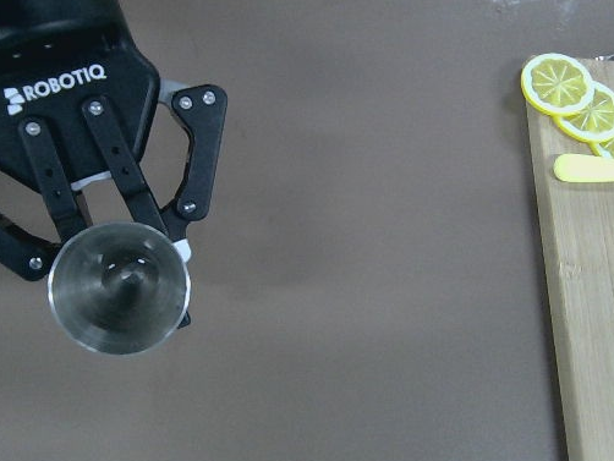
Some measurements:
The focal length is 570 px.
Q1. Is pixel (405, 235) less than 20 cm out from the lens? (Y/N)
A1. N

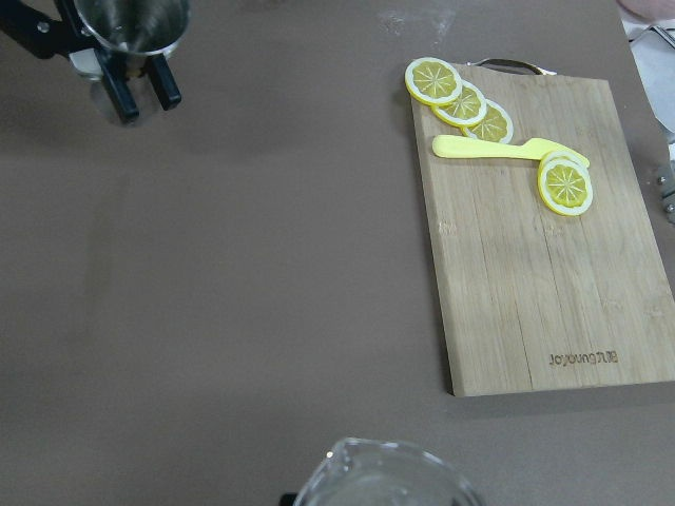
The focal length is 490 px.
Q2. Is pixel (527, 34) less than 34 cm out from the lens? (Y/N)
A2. N

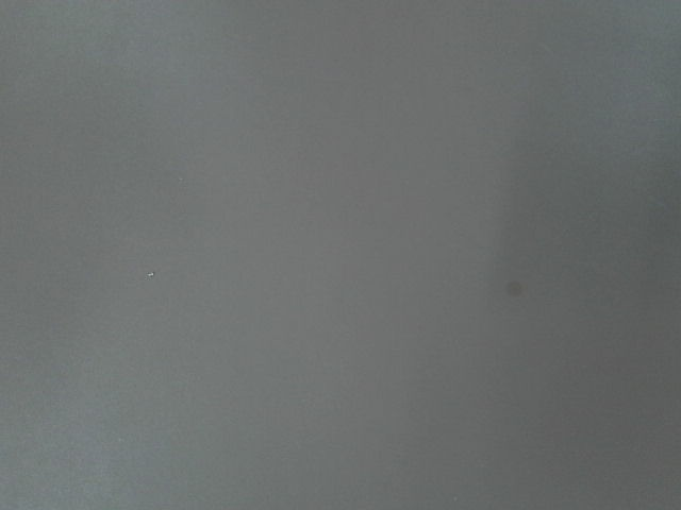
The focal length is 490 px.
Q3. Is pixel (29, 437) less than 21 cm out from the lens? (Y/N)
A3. N

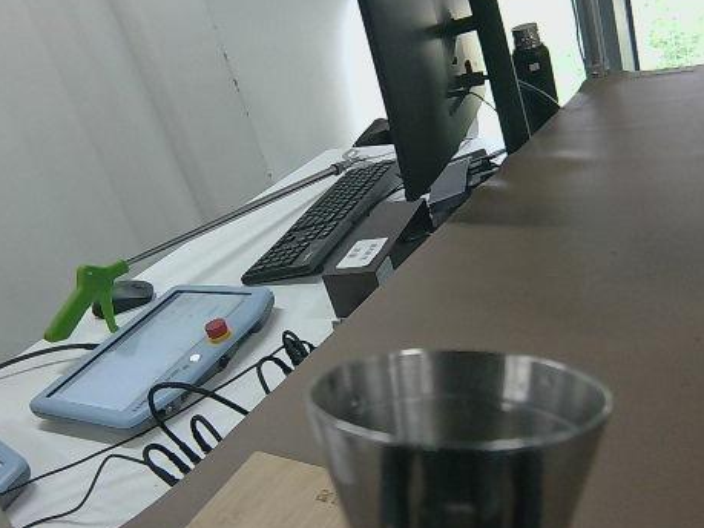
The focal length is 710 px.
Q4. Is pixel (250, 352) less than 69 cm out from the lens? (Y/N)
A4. N

